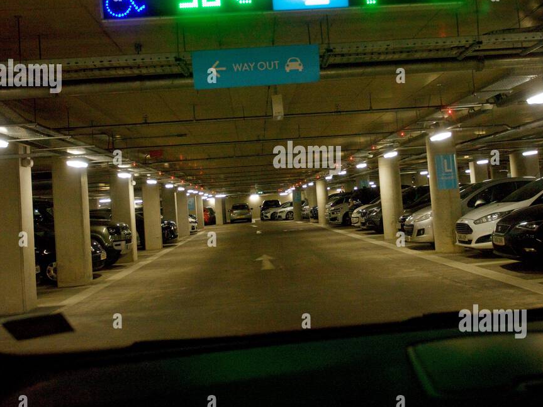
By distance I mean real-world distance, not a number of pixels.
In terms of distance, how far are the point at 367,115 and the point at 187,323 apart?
943 cm

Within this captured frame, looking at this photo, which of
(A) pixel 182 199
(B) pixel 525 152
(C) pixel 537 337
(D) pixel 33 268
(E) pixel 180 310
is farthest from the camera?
(A) pixel 182 199

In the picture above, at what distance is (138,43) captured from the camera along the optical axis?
7.46m

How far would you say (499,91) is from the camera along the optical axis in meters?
10.2

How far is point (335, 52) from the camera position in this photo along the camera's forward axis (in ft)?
20.5

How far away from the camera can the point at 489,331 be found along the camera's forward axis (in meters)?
3.05

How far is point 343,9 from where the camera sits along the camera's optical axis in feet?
15.0

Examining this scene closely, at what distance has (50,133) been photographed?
1054cm

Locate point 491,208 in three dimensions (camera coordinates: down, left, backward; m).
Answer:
(0.13, -5.52, -12.31)

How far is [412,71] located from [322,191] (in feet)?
91.7

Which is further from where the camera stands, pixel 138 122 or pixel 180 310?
pixel 138 122

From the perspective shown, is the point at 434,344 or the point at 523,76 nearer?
the point at 434,344

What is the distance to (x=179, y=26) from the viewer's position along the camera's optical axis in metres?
6.76

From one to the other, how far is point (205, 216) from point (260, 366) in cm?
5148

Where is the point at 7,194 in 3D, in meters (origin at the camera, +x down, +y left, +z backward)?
(-0.17, 4.94, -9.83)

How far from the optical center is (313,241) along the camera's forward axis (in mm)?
20318

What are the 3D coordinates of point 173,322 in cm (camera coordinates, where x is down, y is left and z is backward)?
(169, 139, -736)

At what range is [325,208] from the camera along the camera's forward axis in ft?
107

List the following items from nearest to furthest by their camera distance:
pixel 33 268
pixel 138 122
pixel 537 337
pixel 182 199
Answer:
pixel 537 337 → pixel 33 268 → pixel 138 122 → pixel 182 199

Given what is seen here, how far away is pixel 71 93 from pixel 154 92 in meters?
3.36

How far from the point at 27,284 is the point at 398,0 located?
8.60 metres

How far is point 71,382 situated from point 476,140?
15107mm
